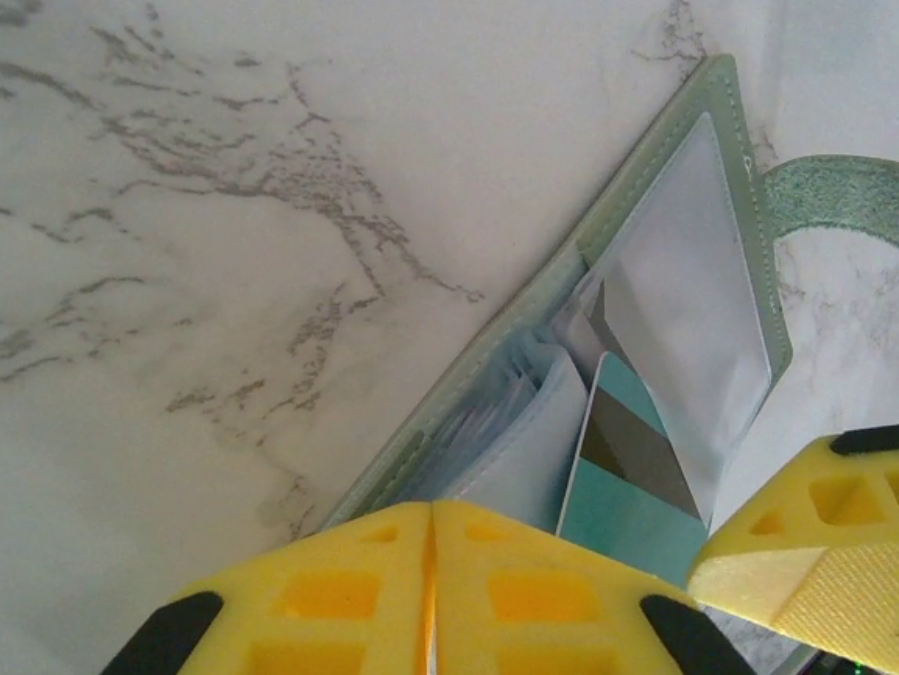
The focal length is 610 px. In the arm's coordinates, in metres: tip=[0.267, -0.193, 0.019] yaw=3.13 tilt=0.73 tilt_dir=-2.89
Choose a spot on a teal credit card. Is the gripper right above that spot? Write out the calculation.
Teal credit card: at (636, 470)
Where the gripper would land: (397, 508)
Gap right in the picture ~ 0.049 m
Gap up in the picture ~ -0.004 m
Picture right, in the arm's axes = (cos(yaw), sin(yaw)) = (cos(3.13), sin(3.13)) = (-1.000, 0.012)
Picture up, in the arm's axes = (-sin(yaw), cos(yaw)) = (-0.012, -1.000)
Move = gap right * picture right + gap up * picture up = 0.049 * (-1.000, 0.012) + (-0.004) * (-0.012, -1.000) = (-0.049, 0.005) m
Target = tip + move = (0.267, -0.193) + (-0.049, 0.005) = (0.218, -0.188) m
Length of the move = sqrt((-0.049)**2 + 0.005**2) = 0.049 m
Lined up (within 0.02 m)? 0.049 >= 0.02, so no
